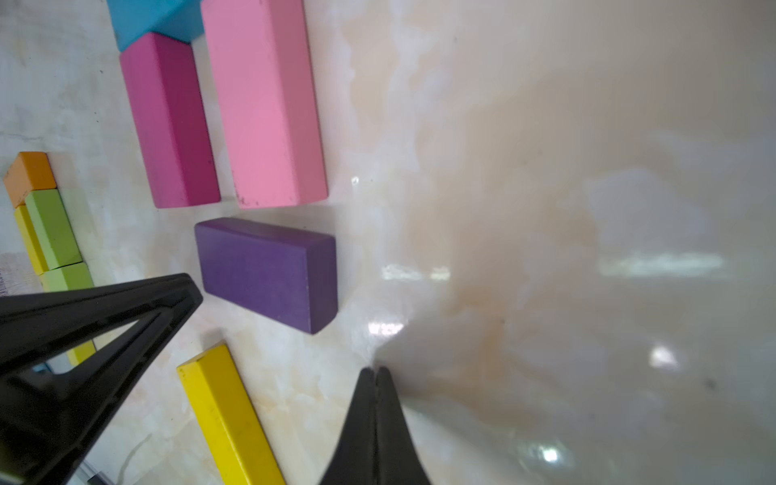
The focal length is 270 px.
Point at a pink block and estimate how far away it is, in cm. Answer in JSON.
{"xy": [157, 61], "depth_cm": 10.0}
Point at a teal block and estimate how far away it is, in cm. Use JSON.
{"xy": [168, 17], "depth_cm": 9.3}
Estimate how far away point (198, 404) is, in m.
0.135
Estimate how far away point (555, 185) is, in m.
0.061
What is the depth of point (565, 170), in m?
0.060
